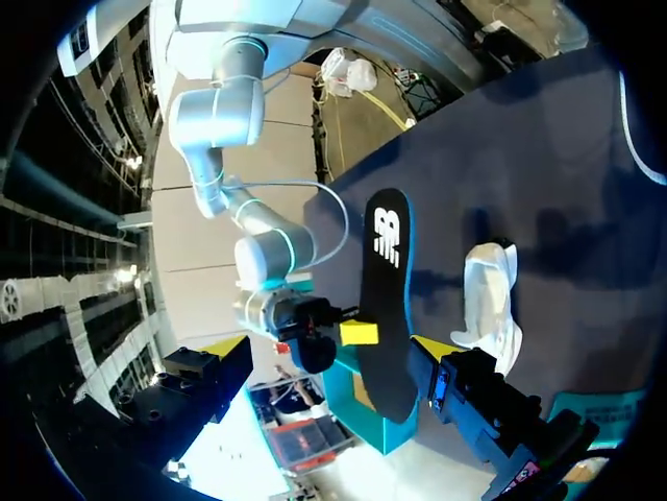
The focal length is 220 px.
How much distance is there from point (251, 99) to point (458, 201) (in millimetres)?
461

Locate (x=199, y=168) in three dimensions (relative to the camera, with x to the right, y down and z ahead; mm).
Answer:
(-307, -203, 418)

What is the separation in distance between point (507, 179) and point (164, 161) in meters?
2.39

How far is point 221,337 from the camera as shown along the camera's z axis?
2051mm

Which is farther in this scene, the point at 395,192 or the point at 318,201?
the point at 318,201

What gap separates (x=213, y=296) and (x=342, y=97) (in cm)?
253.0

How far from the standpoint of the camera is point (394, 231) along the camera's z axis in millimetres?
201

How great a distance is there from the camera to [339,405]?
786mm

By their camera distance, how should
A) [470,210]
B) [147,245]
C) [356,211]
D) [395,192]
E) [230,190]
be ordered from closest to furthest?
[395,192]
[470,210]
[230,190]
[356,211]
[147,245]

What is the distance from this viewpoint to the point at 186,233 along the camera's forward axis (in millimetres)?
1740

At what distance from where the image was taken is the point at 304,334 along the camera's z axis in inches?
10.75

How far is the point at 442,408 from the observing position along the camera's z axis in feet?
0.20

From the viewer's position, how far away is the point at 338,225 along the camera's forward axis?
2.810ft

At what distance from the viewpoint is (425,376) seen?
0.08 m

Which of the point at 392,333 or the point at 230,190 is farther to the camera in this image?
the point at 230,190

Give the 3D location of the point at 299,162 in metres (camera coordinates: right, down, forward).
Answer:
(-0.366, -1.069, 2.355)

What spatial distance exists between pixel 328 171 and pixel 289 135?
655mm

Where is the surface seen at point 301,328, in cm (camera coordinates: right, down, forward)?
(-3.8, 9.4, 27.2)

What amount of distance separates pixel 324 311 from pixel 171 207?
2050 mm

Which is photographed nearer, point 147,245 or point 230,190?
point 230,190

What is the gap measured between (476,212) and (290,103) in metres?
2.71

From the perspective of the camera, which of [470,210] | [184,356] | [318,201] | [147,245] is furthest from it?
[147,245]

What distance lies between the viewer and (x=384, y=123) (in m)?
1.54
